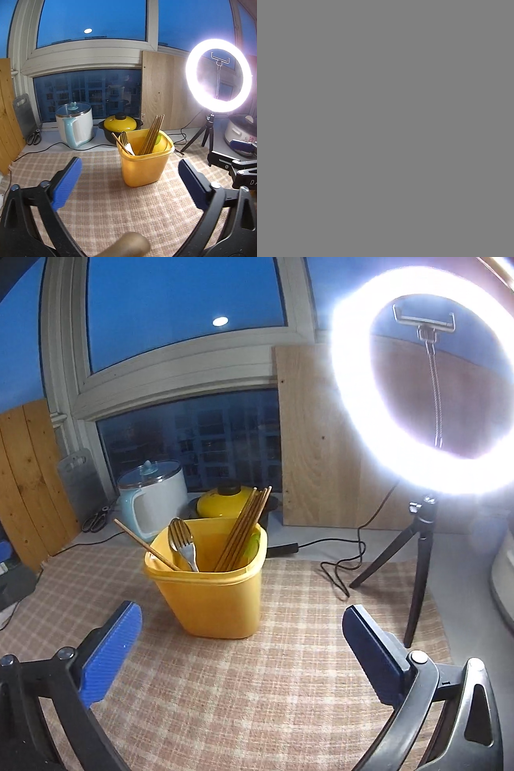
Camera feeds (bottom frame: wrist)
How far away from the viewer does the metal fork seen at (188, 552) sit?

Estimated at 33.6 centimetres.

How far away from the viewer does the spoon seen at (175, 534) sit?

Estimated at 32.9 centimetres.

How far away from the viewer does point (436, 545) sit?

Estimated at 45.9 centimetres.

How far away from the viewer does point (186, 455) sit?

Estimated at 67.2 centimetres.

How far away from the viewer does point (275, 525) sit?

Estimated at 58.3 centimetres.

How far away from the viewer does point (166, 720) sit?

Estimated at 20.1 centimetres.

